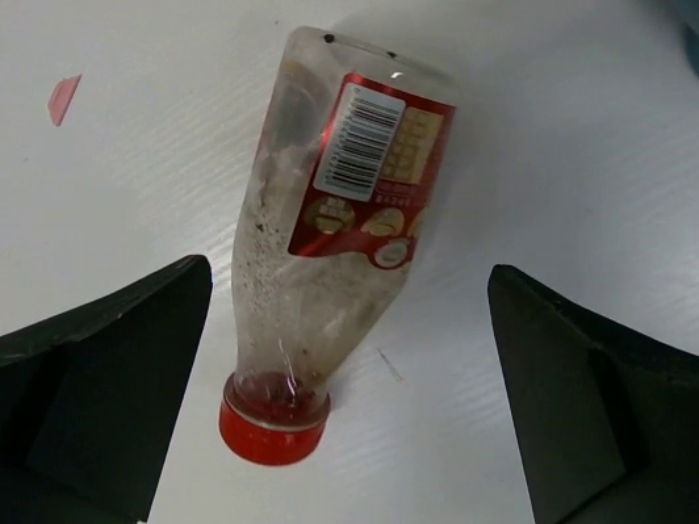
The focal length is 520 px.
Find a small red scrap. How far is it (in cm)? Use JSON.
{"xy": [63, 96], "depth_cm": 20.4}
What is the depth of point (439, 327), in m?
0.206
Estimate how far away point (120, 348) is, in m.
0.098
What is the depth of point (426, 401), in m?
0.211
